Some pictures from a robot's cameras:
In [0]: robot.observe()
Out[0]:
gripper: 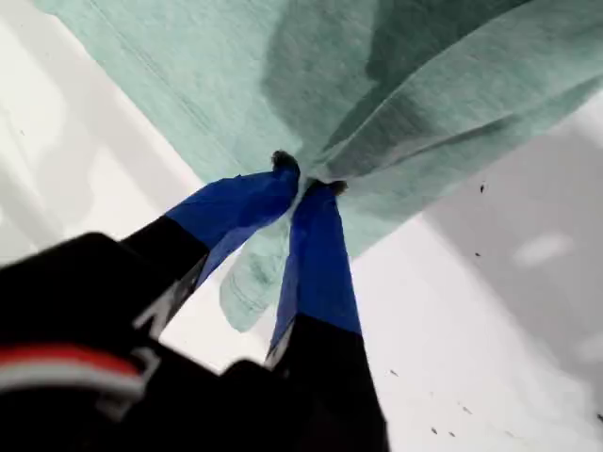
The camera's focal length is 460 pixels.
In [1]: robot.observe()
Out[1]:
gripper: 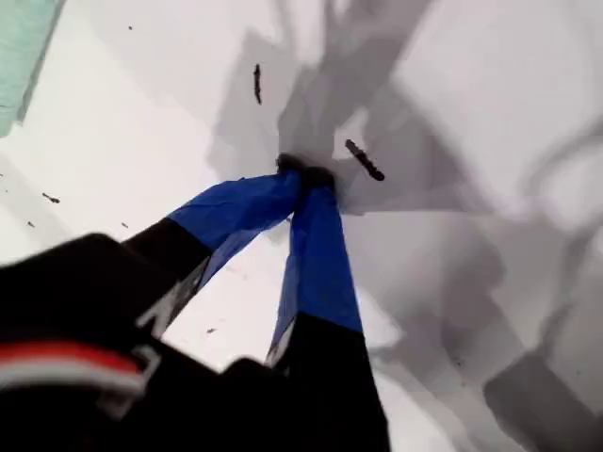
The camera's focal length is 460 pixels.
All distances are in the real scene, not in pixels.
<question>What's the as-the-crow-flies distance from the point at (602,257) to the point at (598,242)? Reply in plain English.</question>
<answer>I get 0.2 inches.</answer>
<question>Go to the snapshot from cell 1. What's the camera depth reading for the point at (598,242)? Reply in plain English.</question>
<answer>Depth: 4.8 inches.</answer>
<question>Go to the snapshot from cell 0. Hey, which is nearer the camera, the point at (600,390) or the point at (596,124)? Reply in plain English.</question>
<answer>The point at (596,124) is closer to the camera.</answer>
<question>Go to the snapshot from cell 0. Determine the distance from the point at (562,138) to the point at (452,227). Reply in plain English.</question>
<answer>roughly 2.0 inches</answer>
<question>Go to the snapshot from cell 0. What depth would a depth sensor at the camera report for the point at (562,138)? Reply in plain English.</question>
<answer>Depth: 5.9 inches.</answer>
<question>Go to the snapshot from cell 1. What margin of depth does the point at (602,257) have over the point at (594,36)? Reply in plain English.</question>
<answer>Approximately 1.0 inches.</answer>
